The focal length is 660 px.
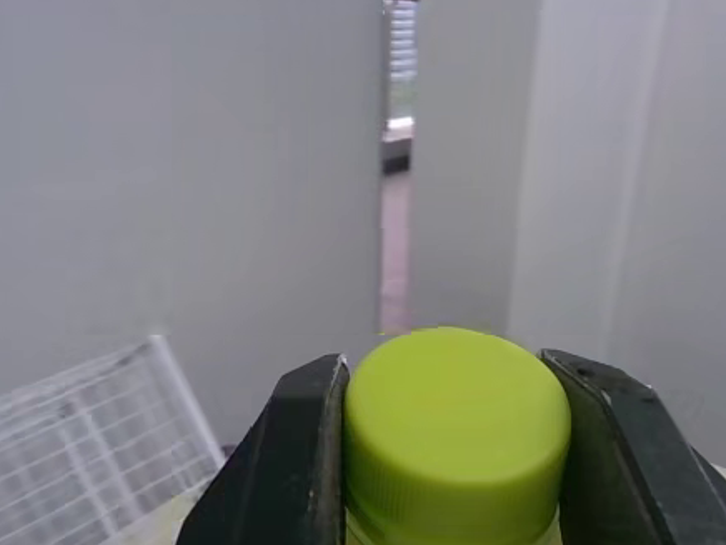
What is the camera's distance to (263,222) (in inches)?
31.84

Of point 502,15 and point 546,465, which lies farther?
point 502,15

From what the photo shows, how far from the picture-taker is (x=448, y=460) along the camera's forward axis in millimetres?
74

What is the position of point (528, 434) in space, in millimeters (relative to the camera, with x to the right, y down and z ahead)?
(20, 20, 77)

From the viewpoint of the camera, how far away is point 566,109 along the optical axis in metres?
0.88

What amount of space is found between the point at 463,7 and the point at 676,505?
0.89m

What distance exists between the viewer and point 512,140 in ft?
2.82

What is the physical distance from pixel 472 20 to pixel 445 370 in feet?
2.81

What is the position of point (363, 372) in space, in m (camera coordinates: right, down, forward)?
(0.000, 0.013, 0.087)

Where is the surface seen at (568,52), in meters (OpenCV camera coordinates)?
(0.267, -0.284, 0.842)

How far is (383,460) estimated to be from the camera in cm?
7.6

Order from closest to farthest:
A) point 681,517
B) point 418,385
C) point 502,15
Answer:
1. point 681,517
2. point 418,385
3. point 502,15

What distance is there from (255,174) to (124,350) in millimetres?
257

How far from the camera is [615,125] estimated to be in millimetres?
967

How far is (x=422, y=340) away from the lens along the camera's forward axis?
0.299 feet

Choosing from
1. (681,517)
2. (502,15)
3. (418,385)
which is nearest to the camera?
(681,517)

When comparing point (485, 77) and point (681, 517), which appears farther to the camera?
point (485, 77)

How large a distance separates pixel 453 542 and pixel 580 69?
0.89m

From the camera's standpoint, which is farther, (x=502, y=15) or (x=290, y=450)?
(x=502, y=15)

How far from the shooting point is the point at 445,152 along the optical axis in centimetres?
93.5

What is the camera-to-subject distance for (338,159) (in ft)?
2.87

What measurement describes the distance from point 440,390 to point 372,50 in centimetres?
85.5

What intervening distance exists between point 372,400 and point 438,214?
90.1 cm
